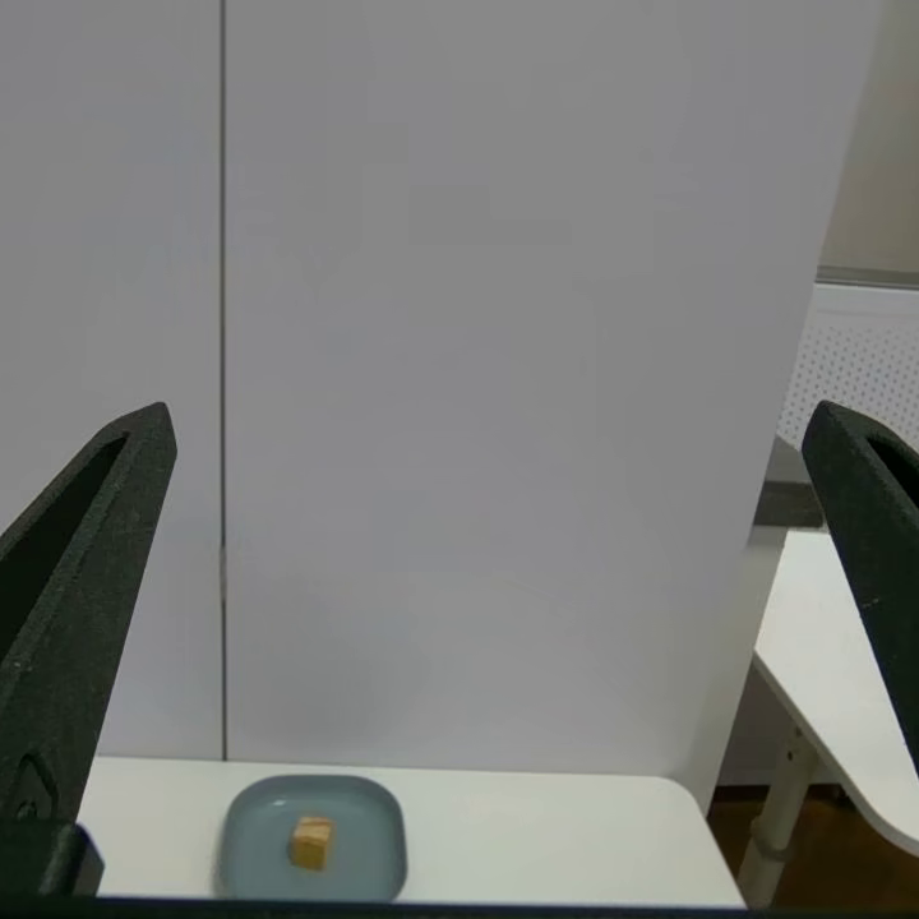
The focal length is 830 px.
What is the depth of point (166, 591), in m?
0.635
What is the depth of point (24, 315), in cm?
54.7
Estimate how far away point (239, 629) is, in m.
0.651
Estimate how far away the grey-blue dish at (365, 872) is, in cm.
62.2
